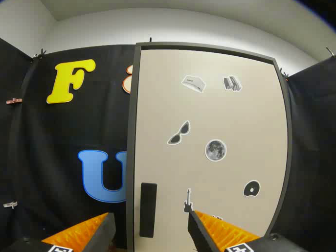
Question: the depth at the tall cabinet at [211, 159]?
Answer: 12.5 inches or so.

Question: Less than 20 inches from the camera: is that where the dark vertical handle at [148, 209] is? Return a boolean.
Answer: true

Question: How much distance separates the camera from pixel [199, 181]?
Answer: Pixel [199, 181] sits about 12.2 inches away.

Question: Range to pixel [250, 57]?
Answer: Roughly 13.9 inches.

